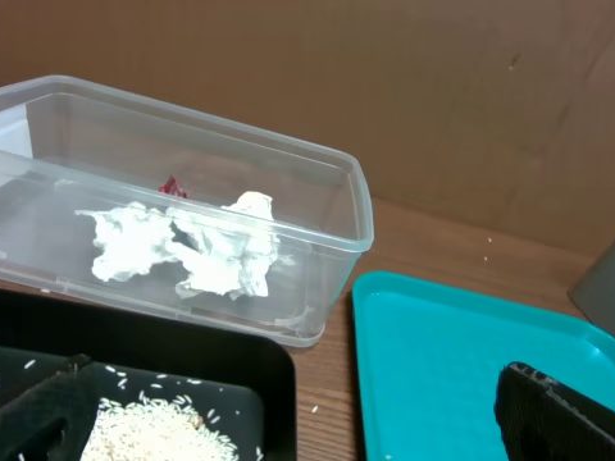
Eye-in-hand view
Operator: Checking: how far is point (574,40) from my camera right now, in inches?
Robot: 21 in.
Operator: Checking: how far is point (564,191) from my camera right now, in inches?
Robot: 25 in.
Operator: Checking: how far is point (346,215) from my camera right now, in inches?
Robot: 15 in.
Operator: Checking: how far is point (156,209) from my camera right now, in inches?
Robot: 11 in.
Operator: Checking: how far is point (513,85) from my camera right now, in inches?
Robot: 22 in.
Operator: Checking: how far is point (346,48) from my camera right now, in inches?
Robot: 22 in.
